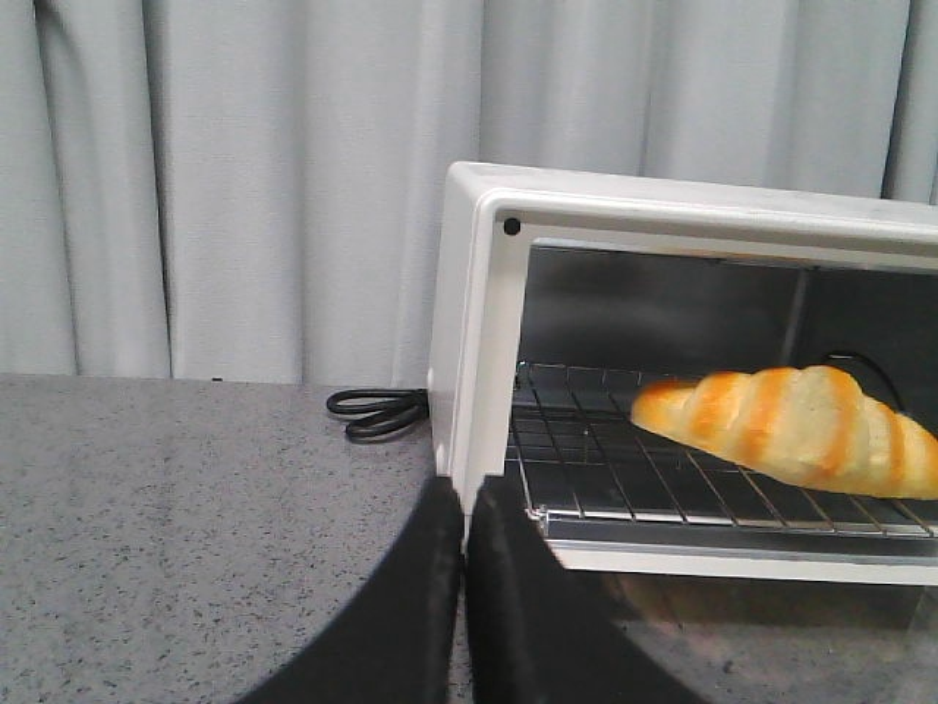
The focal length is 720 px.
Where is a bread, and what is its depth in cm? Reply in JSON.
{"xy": [802, 426], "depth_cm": 35.2}
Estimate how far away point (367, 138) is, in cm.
58.8
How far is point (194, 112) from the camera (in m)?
0.56
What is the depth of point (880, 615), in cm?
38.4
